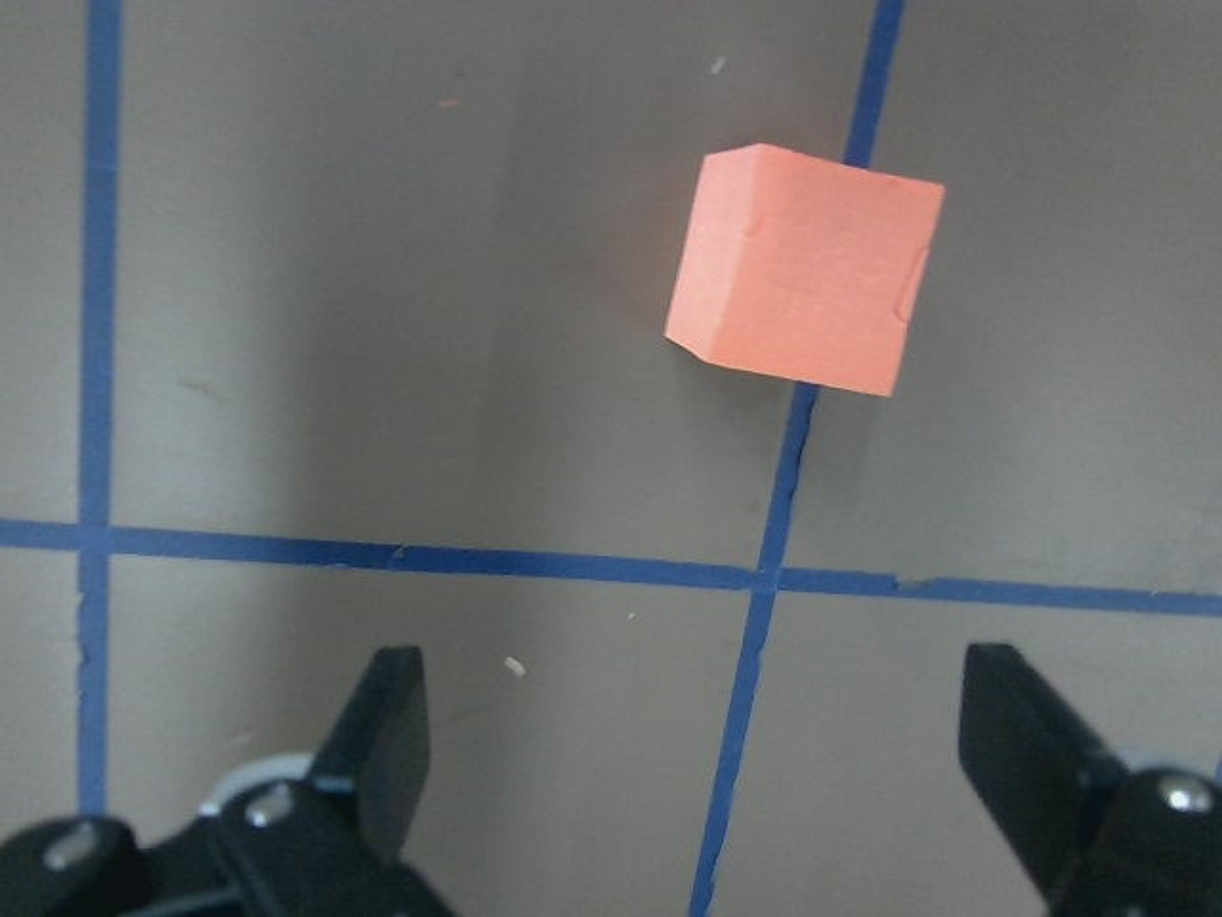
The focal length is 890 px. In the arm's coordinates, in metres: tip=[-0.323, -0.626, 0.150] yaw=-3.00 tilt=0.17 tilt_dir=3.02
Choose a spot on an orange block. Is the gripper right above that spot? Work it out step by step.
Orange block: at (808, 249)
Where the gripper would land: (589, 447)
Gap right in the image ≈ 0.059 m
Gap up in the image ≈ 0.069 m
Image right, in the arm's axes = (cos(yaw), sin(yaw)) = (cos(-3.00), sin(-3.00)) = (-0.990, -0.141)
Image up, in the arm's axes = (-sin(yaw), cos(yaw)) = (0.141, -0.990)
Move = gap right × image right + gap up × image up = 0.059 × (-0.990, -0.141) + 0.069 × (0.141, -0.990) = (-0.049, -0.077) m
New position = tip + move = (-0.323, -0.626) + (-0.049, -0.077) = (-0.372, -0.703) m
Distance to move = √((-0.049)² + (-0.077)²) = 0.091 m
Lined up (within 0.02 m)? 0.091 ≥ 0.02, so no
